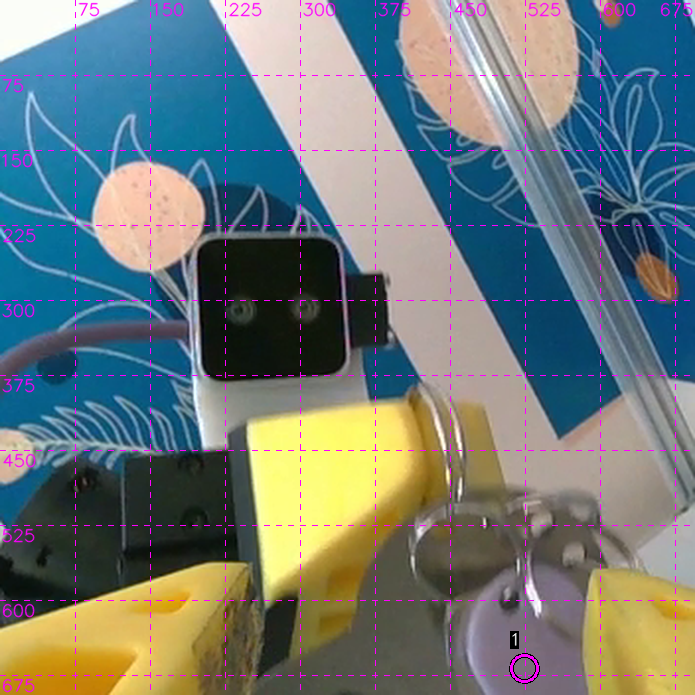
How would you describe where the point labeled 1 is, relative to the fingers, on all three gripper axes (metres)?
0.015 metres right, 0.025 metres down and 0.011 metres forward
